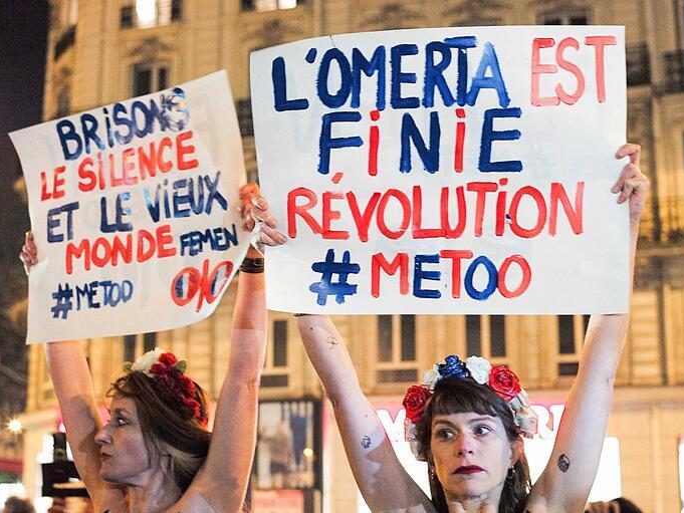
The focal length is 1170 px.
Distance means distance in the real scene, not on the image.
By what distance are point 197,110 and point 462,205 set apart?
3.73 ft

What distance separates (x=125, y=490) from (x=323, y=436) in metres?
18.1

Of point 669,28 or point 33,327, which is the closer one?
point 33,327

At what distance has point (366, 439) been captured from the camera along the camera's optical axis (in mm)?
3402

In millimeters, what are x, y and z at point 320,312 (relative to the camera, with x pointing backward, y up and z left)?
(-3605, -174, 65)

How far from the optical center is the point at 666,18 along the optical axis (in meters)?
22.1

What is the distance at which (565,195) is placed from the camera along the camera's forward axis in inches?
138

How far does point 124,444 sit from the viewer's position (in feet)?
12.6

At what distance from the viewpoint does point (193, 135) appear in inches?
167

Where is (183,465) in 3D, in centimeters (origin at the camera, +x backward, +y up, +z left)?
(-385, -69, 52)

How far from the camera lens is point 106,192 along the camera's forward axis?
178 inches

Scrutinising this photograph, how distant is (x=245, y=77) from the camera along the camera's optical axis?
80.7 ft

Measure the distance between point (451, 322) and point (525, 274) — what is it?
61.5ft

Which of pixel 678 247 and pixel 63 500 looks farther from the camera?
pixel 678 247

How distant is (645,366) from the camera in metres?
21.0

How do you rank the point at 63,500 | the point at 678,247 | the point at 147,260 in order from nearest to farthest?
the point at 147,260 → the point at 63,500 → the point at 678,247

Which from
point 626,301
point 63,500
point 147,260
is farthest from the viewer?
point 63,500

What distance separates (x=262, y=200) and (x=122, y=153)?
3.25 feet

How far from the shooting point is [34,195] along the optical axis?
4.77 metres

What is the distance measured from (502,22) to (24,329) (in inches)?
582

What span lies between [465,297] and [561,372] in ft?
60.7

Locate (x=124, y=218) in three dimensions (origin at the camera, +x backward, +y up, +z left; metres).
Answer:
(-4.44, 0.15, 0.83)

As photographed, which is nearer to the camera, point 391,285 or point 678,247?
point 391,285
